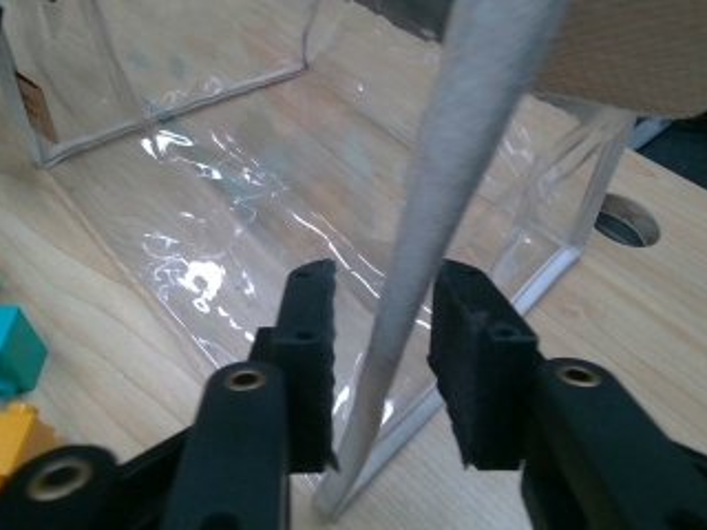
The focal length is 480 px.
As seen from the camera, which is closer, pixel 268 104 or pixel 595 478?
pixel 595 478

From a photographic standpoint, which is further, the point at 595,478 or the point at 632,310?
the point at 632,310

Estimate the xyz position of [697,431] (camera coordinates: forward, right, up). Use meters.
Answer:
(0.216, 0.153, -0.074)

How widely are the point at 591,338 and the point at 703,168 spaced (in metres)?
1.720

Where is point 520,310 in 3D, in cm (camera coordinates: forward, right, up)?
(24.4, 8.4, -2.3)

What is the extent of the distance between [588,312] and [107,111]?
1.025ft

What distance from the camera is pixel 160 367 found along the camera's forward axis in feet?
0.653

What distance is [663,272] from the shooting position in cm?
28.1

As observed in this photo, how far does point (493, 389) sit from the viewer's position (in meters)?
0.076

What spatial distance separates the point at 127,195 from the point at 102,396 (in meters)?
0.118

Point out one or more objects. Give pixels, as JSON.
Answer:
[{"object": "corner strip", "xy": [440, 188]}]

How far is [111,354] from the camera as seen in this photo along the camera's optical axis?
0.654 feet

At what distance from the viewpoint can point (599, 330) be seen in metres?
0.246

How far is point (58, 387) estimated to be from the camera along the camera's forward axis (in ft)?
0.614

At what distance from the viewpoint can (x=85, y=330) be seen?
205 mm

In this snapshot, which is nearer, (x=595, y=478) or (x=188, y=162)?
(x=595, y=478)

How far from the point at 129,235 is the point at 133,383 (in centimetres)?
8.4

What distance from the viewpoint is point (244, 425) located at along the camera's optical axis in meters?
0.060
